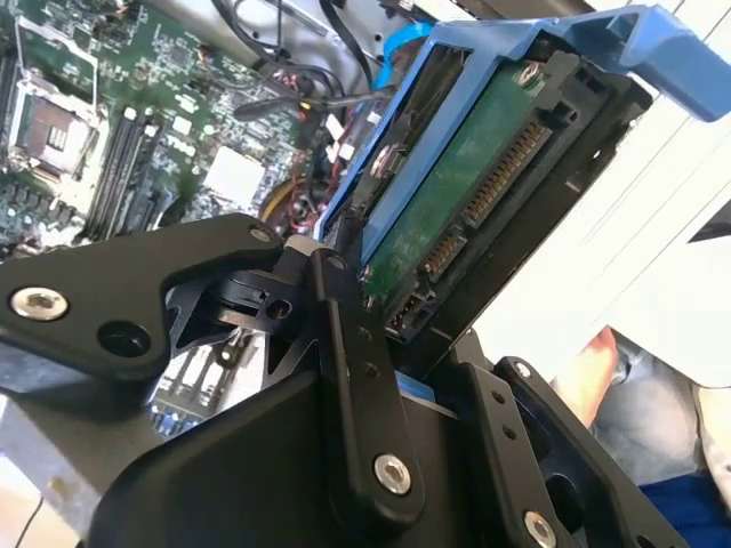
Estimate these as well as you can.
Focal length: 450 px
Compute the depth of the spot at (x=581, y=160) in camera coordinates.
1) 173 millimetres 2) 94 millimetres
2
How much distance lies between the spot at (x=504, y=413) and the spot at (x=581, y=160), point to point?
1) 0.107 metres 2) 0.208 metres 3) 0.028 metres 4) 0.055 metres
4
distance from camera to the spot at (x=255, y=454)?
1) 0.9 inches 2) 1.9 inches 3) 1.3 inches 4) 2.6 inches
4
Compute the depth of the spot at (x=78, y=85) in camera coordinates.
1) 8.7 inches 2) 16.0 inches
2
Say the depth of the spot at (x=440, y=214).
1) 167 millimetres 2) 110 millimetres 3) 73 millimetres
2
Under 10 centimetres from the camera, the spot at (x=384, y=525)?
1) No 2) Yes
2
